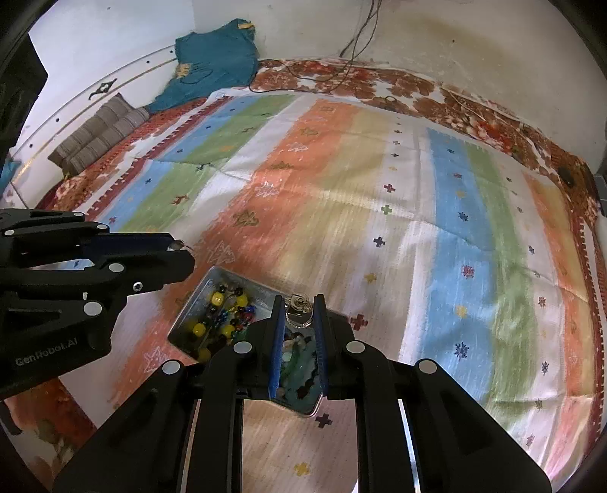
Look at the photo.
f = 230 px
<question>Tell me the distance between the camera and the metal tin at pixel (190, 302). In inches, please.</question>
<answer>7.7 in</answer>
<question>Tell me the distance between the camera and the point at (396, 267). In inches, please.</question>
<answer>11.0 in</answer>
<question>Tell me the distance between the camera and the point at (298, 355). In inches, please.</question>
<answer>8.6 in</answer>
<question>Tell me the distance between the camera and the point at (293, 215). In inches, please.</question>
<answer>13.3 in</answer>
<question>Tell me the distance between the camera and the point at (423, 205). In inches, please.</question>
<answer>13.3 in</answer>
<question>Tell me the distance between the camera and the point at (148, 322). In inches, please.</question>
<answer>9.2 in</answer>
